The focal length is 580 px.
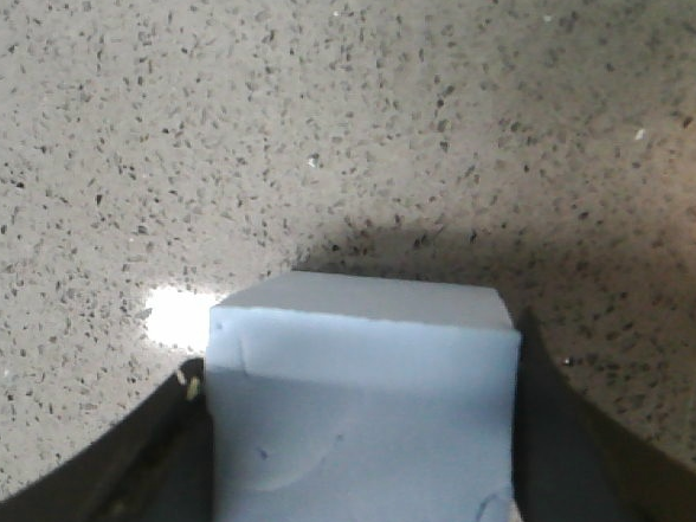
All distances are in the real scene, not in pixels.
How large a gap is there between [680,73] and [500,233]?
0.061 metres

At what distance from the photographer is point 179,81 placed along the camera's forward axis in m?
0.170

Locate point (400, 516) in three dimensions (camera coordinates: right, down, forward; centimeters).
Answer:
(1.0, 4.7, 11.1)

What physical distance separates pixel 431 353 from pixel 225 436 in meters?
0.043

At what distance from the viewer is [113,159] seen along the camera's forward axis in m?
0.175

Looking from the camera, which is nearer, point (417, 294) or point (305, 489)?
point (305, 489)

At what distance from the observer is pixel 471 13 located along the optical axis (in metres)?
0.157

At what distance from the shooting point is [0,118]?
0.587 feet

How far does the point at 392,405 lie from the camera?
110mm

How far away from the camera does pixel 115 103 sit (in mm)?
173

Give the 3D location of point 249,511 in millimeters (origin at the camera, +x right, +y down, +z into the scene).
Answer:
(-19, 48, 115)

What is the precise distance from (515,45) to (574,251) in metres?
0.058

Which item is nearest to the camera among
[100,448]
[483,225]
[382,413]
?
[100,448]

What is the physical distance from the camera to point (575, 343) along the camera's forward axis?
160 mm

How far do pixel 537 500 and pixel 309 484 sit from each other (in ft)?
0.136

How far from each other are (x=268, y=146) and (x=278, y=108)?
1.1cm

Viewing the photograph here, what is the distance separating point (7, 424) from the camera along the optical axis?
18.6 centimetres

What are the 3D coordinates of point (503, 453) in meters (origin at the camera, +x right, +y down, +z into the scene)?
(0.028, 0.035, 0.108)

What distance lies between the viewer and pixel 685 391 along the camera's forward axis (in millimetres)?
157

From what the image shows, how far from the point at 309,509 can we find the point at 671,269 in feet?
0.364

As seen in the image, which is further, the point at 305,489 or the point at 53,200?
the point at 53,200

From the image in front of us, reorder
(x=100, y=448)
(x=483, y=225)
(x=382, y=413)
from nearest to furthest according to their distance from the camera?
(x=100, y=448), (x=382, y=413), (x=483, y=225)
